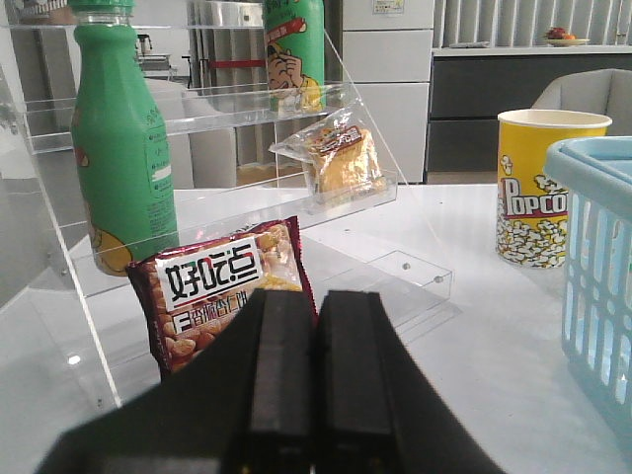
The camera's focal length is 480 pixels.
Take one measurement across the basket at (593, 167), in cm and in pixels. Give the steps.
Physical size: about 20.3 cm
Edge pixels: (588, 138), (588, 395)
Apparent size = 395 - 138 = 257 px
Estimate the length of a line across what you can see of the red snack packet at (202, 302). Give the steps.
Physical size: about 13.5 cm
Edge pixels: (146, 319), (304, 272)
Apparent size = sqrt((304 - 146)^2 + (319 - 272)^2) = 165 px
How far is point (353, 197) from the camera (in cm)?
50.7
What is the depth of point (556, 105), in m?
1.628
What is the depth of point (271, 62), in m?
0.525
